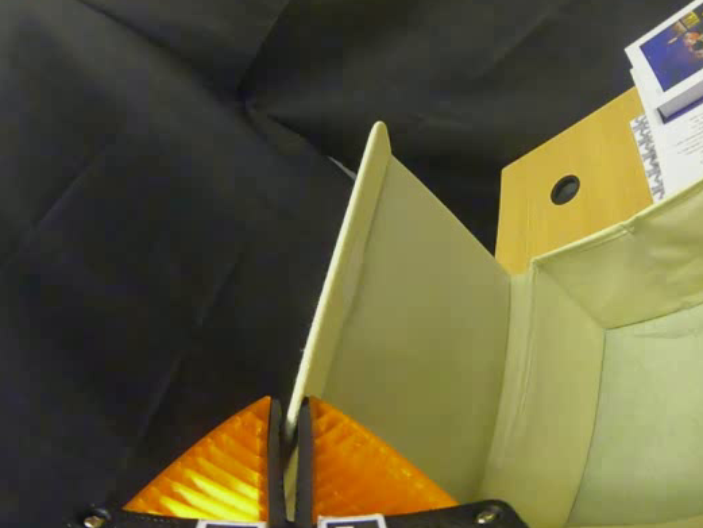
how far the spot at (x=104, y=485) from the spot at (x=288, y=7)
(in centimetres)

Just about 104.5 cm.

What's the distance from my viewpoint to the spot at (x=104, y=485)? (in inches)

It's about 22.4 in away.

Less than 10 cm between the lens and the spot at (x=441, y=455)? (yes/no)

no

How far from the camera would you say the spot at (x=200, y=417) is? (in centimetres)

69.8 cm.

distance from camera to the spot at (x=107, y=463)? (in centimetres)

It's 58.5 cm away.

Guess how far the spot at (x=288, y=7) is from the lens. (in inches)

I'd estimate 27.7 in.

